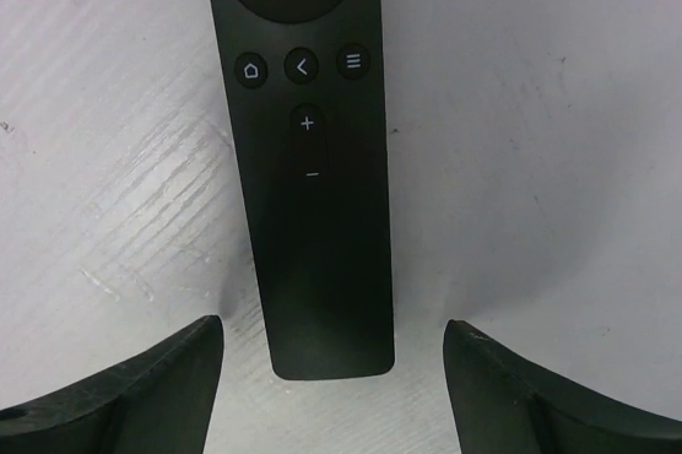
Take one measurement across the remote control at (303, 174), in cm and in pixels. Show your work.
Physical span: about 3.7 cm
Edges: (241, 178), (386, 171)
Span in the image = sqrt((386 - 241)^2 + (178 - 171)^2) = 145 px
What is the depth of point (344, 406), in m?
0.17
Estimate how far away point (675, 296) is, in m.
0.15
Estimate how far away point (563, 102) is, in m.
0.13
